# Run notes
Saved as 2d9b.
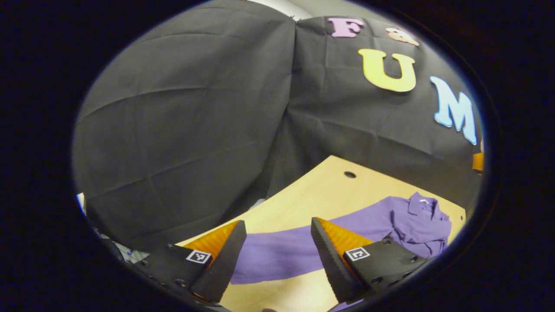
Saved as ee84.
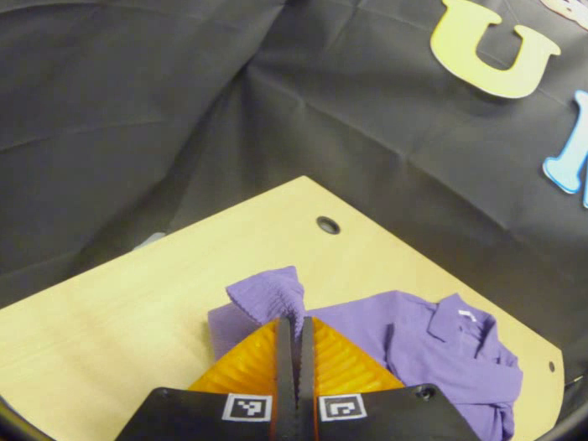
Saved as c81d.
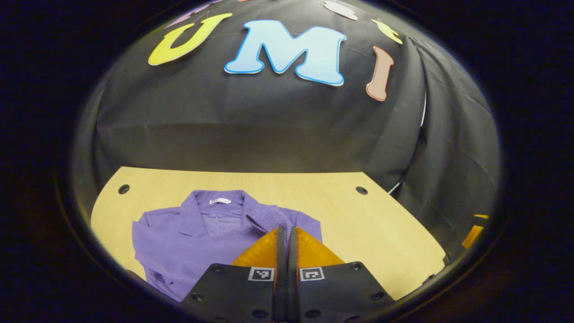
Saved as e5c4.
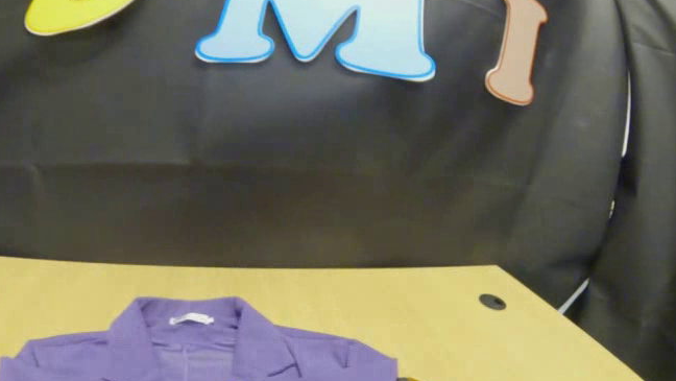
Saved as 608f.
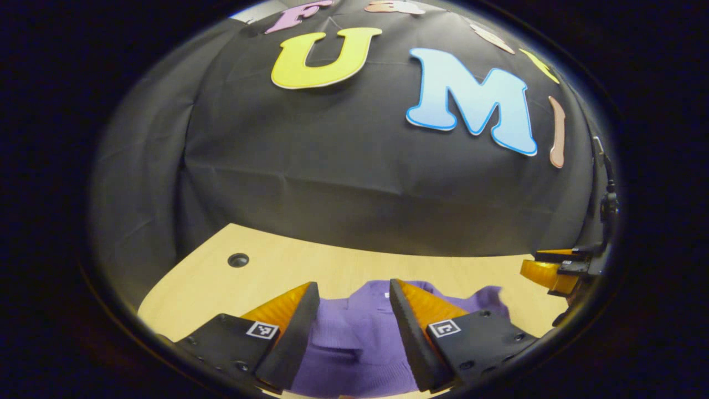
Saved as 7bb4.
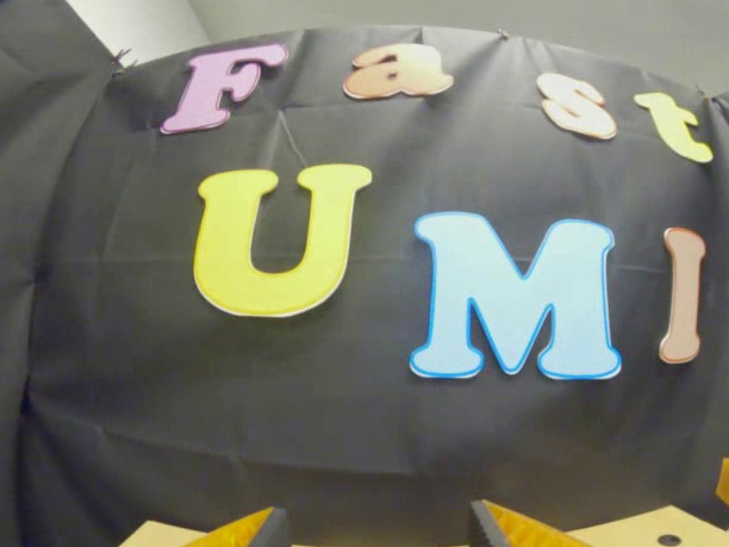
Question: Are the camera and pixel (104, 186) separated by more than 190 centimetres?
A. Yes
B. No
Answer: B

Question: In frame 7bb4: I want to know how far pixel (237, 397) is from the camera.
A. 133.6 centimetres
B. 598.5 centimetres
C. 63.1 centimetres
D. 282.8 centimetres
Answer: C

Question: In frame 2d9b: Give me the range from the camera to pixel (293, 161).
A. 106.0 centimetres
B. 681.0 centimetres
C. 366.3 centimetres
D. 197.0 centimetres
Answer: A

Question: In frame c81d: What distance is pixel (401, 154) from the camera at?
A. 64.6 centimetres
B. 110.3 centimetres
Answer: A

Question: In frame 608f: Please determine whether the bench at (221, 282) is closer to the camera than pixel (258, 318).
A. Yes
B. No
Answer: B

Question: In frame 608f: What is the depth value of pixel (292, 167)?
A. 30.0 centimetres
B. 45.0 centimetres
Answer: B

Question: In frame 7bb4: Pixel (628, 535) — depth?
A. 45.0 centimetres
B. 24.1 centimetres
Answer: A

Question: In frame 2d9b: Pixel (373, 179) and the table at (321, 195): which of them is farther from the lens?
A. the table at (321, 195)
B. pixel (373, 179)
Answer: B

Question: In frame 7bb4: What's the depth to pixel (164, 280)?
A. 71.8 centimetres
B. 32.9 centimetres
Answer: A

